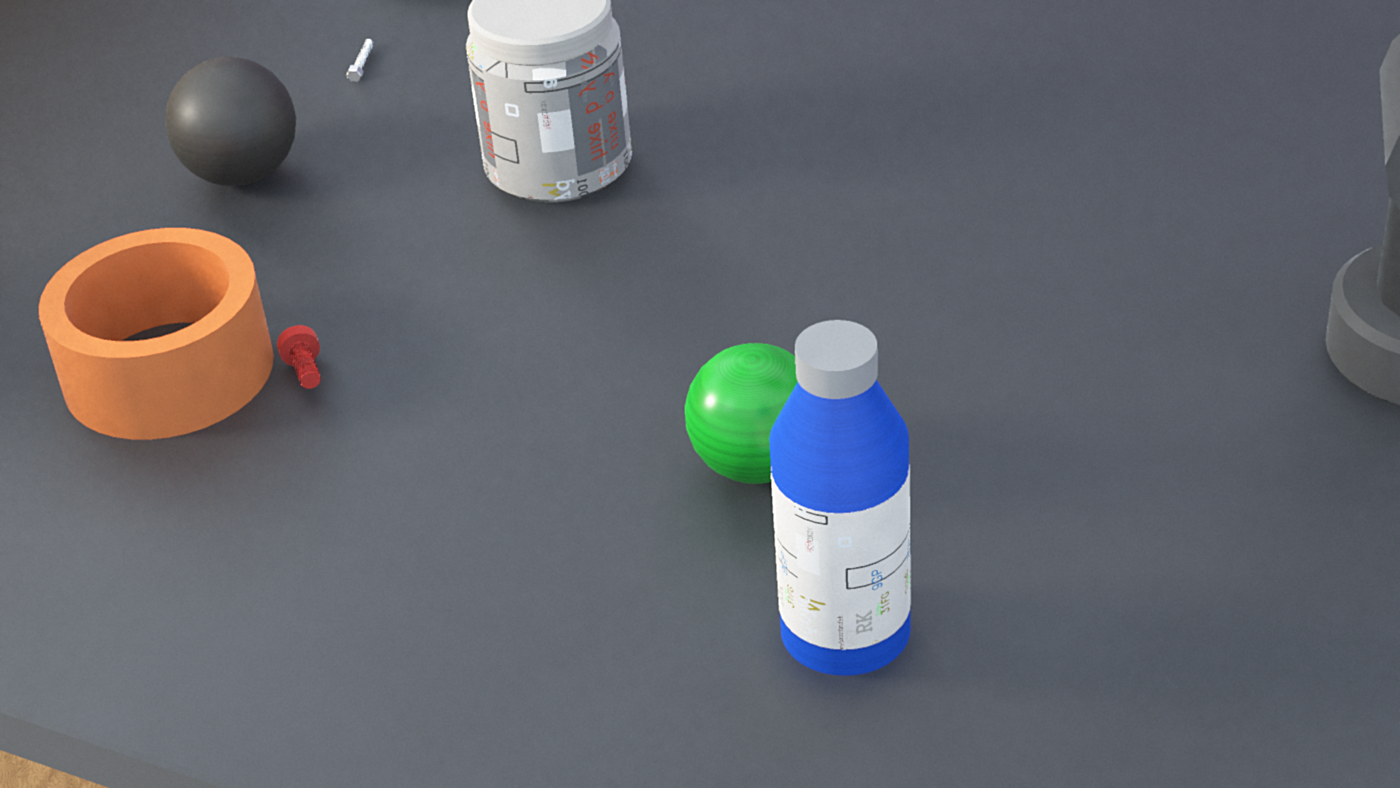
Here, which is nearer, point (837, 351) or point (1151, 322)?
point (837, 351)

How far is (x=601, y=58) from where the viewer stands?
44.93 inches

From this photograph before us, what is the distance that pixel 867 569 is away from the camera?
882 mm

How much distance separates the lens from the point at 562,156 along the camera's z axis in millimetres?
1160

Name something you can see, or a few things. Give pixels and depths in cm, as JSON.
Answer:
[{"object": "bolt", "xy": [301, 353], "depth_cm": 107.7}]

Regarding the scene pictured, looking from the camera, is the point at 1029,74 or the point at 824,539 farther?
the point at 1029,74

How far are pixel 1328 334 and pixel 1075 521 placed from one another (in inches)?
6.44

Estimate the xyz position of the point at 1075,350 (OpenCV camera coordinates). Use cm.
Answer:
(17.3, -2.0, 106.5)

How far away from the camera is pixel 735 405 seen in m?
0.969

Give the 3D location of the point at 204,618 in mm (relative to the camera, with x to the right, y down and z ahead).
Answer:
(-207, 94, 965)

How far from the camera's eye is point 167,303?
1118 millimetres

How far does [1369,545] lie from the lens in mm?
954

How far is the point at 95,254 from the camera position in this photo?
109.1 centimetres

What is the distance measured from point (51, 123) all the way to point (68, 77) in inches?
1.88

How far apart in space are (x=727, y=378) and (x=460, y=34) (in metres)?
0.426

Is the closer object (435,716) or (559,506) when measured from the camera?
(435,716)

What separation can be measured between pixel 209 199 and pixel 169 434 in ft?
0.630

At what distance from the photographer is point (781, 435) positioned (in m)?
0.863
